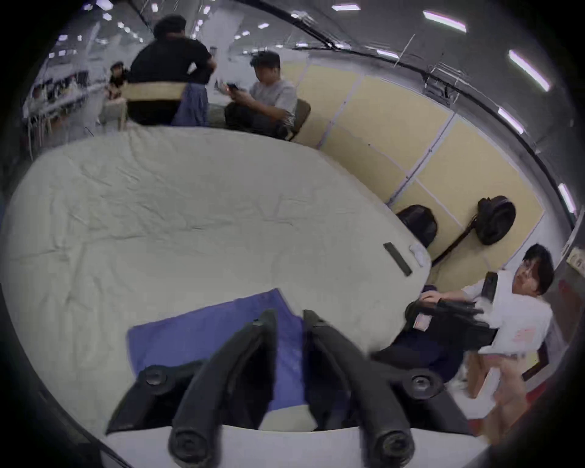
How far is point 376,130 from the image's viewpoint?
1221 mm

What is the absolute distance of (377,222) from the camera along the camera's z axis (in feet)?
2.482

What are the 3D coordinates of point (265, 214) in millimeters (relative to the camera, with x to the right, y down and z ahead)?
(-73, -56, 462)

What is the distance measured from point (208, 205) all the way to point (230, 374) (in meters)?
0.411

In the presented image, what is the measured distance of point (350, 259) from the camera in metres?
0.479

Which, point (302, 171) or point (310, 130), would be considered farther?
point (310, 130)

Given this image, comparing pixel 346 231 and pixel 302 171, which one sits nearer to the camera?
pixel 346 231

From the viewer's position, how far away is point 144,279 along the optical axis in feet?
0.718

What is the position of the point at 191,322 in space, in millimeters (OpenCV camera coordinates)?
(-155, 134, 215)

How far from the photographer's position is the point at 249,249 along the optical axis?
0.363 metres

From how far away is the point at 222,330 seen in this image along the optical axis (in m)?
0.227

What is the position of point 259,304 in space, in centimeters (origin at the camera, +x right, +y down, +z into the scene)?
(-5.7, 12.1, 28.4)

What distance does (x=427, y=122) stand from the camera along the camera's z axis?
2.853 feet

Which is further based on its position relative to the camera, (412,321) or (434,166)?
(434,166)

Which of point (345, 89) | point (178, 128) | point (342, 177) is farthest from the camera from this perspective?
point (345, 89)

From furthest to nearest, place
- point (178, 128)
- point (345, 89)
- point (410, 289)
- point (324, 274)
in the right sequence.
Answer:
1. point (345, 89)
2. point (178, 128)
3. point (410, 289)
4. point (324, 274)

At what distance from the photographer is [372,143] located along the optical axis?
4.184 ft

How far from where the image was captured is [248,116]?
3.764ft

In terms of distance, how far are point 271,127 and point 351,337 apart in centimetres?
136.7

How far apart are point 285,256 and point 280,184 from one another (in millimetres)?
313

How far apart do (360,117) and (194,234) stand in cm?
169.7

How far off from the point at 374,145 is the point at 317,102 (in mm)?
956

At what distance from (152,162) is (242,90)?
3.136 feet
